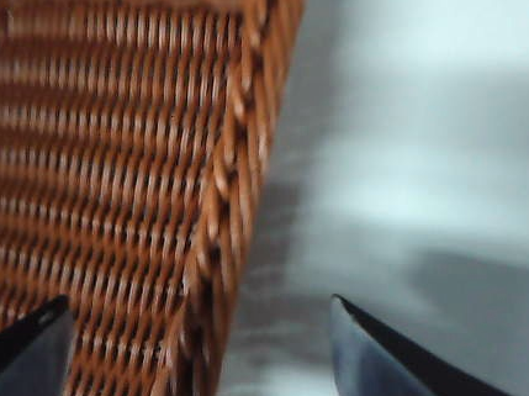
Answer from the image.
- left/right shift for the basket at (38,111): 7.3 cm left.
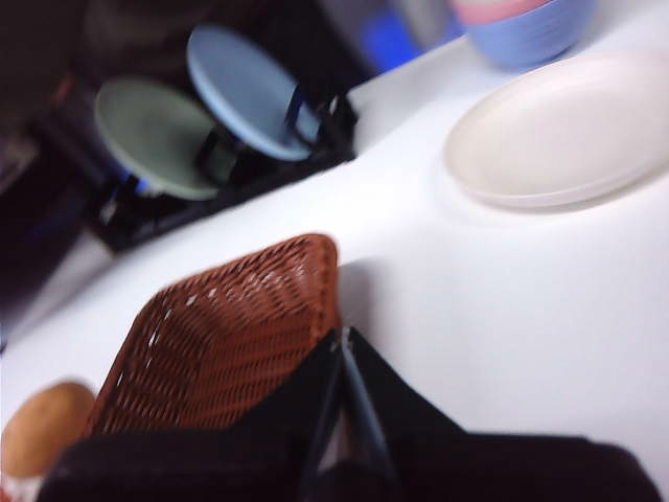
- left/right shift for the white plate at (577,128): 20.3 cm right.
